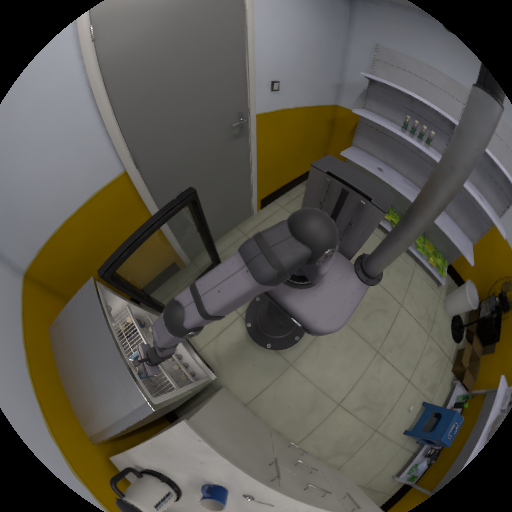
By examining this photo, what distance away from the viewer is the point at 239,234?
1.72 m

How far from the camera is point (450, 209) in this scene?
3.472 feet

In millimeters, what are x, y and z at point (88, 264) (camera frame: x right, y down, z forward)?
(-1042, 53, 770)

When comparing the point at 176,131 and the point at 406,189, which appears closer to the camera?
the point at 176,131

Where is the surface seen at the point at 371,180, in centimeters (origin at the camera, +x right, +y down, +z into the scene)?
(25.5, -16.7, 31.5)

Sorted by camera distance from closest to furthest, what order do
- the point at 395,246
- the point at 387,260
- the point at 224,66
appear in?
the point at 395,246 → the point at 387,260 → the point at 224,66

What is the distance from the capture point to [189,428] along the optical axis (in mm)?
346

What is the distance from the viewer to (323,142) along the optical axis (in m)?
1.83

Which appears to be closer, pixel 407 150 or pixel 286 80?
pixel 286 80

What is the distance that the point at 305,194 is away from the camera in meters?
0.41

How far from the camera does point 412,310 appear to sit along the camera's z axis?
126.2cm

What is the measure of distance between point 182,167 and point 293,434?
198.6 centimetres

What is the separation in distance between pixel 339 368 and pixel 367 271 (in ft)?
3.80

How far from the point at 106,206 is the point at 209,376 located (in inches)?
47.90

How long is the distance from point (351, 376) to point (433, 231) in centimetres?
187.9

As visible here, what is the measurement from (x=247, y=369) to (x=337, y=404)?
77.4cm

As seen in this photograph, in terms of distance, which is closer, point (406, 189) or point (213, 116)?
point (213, 116)

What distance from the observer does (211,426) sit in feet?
1.48

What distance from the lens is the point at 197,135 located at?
2.740 ft

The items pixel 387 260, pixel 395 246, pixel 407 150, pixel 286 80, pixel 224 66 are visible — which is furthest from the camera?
pixel 407 150

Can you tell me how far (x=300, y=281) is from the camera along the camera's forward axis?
1.279ft

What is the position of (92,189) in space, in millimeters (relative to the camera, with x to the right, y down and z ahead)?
(-804, -327, 577)

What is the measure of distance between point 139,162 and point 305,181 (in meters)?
1.99
